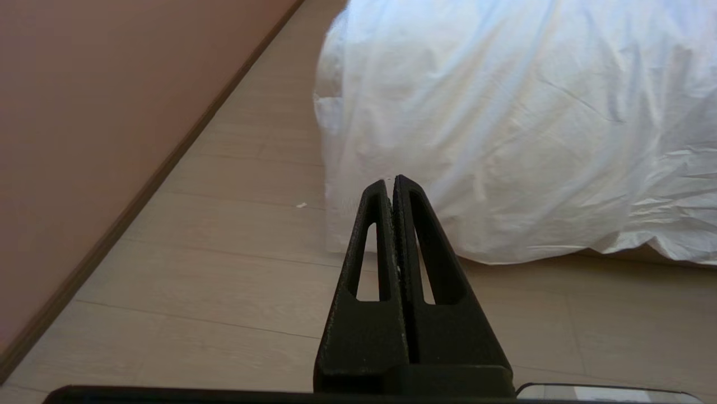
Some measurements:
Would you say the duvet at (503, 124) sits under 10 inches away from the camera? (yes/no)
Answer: no
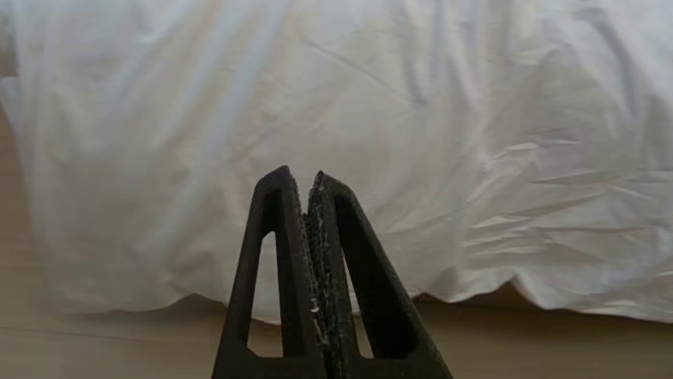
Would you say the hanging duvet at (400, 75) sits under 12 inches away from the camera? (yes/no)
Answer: no
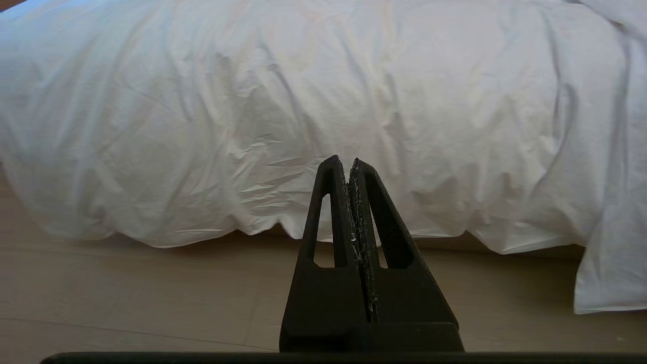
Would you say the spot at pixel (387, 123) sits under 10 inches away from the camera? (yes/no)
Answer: no
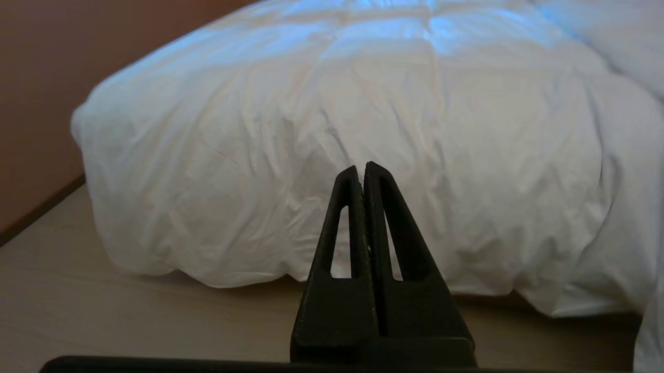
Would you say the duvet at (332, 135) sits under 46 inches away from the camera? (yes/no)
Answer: yes
